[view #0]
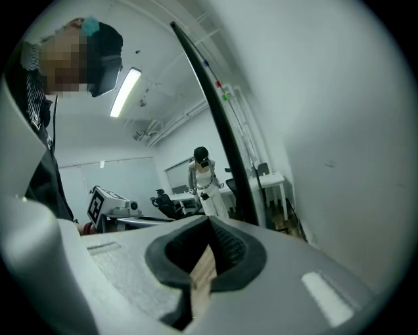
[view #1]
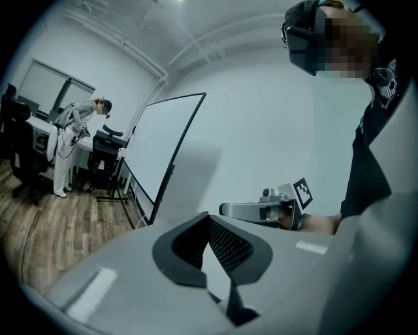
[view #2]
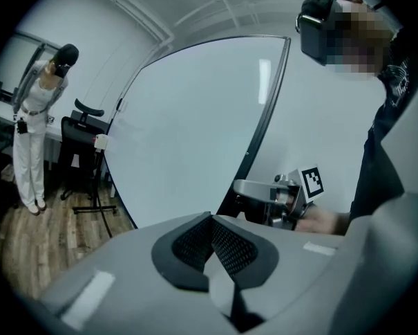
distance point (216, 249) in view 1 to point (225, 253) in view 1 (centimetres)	1.6
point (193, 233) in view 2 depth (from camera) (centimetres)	8.0
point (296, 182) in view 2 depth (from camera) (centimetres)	16.1
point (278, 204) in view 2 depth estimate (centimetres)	17.1
